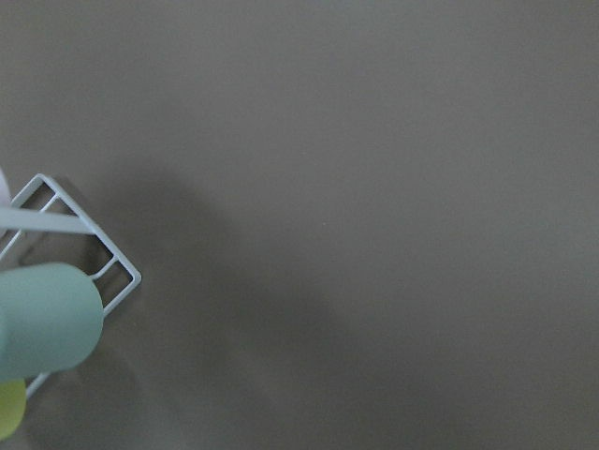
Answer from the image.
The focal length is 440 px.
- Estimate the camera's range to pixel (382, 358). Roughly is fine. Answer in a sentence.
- Looking through the camera, pixel (382, 358) is about 37 cm away.
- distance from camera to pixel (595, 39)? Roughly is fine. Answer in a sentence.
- The estimated depth of pixel (595, 39) from the camera is 38 cm.
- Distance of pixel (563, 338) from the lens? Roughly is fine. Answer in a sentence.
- Relative to the camera, pixel (563, 338) sits at a depth of 36 cm.
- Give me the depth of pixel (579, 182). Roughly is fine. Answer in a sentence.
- The depth of pixel (579, 182) is 37 cm.
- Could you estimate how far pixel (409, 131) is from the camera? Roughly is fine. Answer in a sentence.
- Pixel (409, 131) lies at roughly 38 cm from the camera.
